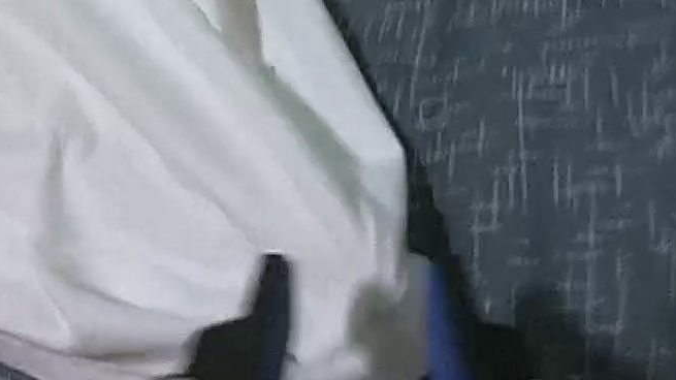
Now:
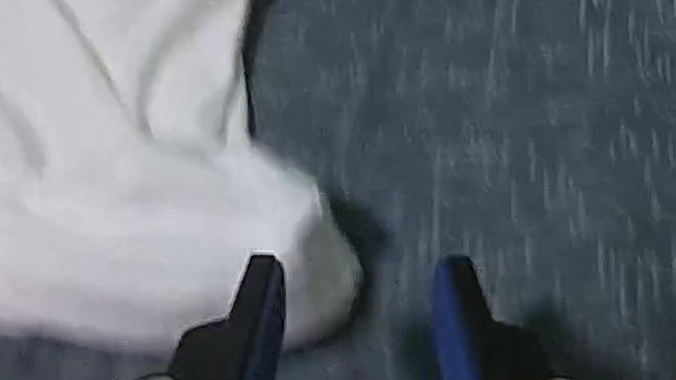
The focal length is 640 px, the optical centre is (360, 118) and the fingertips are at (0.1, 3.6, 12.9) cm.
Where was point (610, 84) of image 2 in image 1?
out of view
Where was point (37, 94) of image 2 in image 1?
[88, 34]
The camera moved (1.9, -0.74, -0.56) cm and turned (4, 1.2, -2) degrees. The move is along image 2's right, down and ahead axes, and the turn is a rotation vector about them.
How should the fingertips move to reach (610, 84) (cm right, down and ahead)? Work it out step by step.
Match in image 1: out of view, so can't triangulate
Estimated depth ≈ 18.2 cm
Right of the camera ≈ 7.5 cm
Down from the camera ≈ -1.0 cm
From the fingertips = (right, down, depth) - fingertips = (7.5, -1.0, 18.2) - (0.1, 3.6, 12.9) = (7.4, -4.6, 5.3) cm
Would the fingertips close on that exact spot? no
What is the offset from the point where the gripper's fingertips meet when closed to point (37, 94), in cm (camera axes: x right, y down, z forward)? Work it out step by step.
Match in image 1: (88, 34)
Lens distortion: too large to triangulate
Estimated depth ≈ 25.8 cm
Right of the camera ≈ -14.4 cm
Down from the camera ≈ -1.1 cm
From the fingertips = (right, down, depth) - fingertips = (-14.4, -1.1, 25.8) - (0.1, 3.6, 12.9) = (-14.5, -4.7, 12.9) cm
Would the fingertips close on that exact spot? no
